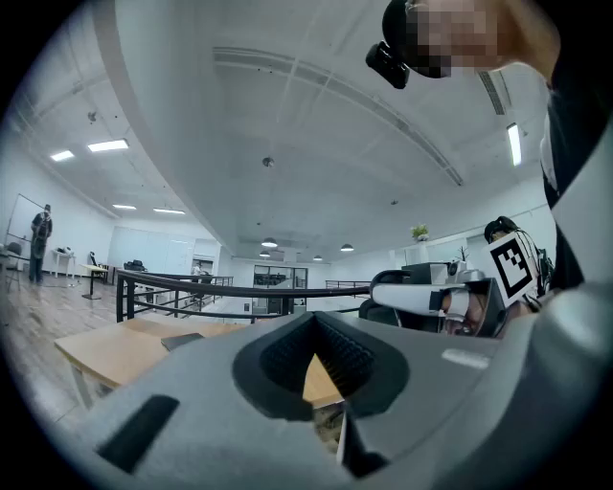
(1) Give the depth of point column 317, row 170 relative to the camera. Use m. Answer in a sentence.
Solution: The camera is separated from point column 317, row 170 by 3.08 meters.
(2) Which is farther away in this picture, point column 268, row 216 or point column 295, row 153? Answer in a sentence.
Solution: Of point column 268, row 216 and point column 295, row 153, the one with the larger depth is point column 268, row 216.
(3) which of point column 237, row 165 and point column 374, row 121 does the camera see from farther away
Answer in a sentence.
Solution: Seen from the camera, of point column 237, row 165 and point column 374, row 121 the further one is point column 237, row 165.
